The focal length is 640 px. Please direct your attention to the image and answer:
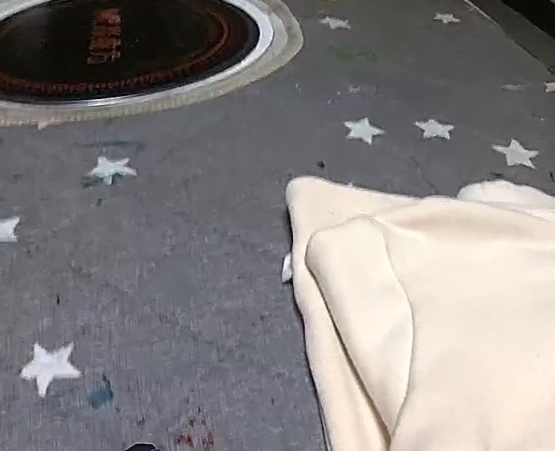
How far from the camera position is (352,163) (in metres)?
0.340

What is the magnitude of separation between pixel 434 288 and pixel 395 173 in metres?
0.114

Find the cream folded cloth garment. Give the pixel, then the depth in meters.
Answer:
(548,345), 0.210 meters

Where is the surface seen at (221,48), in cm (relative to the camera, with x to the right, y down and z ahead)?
(-4.4, -13.2, 46.4)

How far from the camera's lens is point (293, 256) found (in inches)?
10.30

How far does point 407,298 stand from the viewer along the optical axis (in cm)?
22.8

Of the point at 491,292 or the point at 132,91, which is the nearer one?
the point at 491,292

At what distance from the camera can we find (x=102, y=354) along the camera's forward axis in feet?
0.749

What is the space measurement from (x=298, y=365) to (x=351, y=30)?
34.9cm

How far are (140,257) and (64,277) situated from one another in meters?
0.034

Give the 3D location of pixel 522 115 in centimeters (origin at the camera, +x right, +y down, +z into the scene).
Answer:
(16.4, -7.8, 40.8)

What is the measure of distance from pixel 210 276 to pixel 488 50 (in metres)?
0.353

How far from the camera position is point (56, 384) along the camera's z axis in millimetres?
216

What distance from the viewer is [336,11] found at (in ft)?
1.753

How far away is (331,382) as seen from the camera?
216mm

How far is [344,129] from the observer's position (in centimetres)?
36.8

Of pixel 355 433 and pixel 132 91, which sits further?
pixel 132 91

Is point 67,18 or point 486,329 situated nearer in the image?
point 486,329
